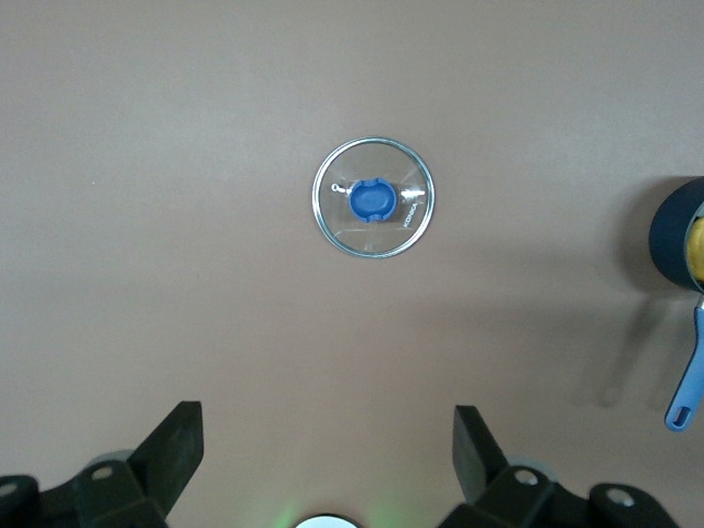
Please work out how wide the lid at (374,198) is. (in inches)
6.8 in
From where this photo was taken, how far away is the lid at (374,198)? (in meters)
0.557 m, roughly.
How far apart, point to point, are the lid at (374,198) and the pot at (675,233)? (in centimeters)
It comes to 38.1 cm.
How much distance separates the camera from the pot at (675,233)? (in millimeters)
The depth is 530 mm.
